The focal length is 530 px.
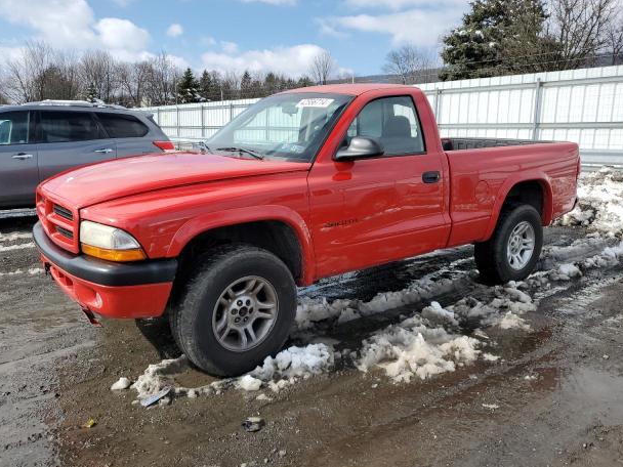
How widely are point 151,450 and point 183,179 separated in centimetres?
151

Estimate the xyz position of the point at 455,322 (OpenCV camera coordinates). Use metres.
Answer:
(1.16, 0.71, 4.26)

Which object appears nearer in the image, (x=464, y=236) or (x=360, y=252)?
(x=360, y=252)

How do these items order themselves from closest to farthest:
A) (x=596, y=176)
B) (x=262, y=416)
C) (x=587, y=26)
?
1. (x=262, y=416)
2. (x=596, y=176)
3. (x=587, y=26)

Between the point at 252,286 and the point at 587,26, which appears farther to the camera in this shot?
the point at 587,26

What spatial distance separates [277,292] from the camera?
343cm

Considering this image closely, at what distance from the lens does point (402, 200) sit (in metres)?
4.04

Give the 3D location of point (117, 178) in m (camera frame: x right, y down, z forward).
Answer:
(-1.22, -0.35, 3.29)

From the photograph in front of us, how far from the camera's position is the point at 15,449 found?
2.65 meters

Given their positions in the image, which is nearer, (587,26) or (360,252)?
(360,252)

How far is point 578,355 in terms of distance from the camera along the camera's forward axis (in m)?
3.78

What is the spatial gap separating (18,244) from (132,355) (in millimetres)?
4097

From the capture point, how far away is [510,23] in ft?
107

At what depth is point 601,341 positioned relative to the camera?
13.2ft

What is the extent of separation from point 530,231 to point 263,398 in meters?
3.52

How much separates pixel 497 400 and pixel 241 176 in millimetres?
2073

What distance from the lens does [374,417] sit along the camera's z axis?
9.75ft

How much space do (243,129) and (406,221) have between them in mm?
1544

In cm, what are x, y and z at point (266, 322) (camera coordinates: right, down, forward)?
(-30, 59, 349)

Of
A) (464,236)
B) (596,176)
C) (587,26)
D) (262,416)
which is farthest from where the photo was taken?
(587,26)

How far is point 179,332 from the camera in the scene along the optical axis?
123 inches

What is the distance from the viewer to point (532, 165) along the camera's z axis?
5156mm

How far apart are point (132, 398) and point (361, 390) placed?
1371mm
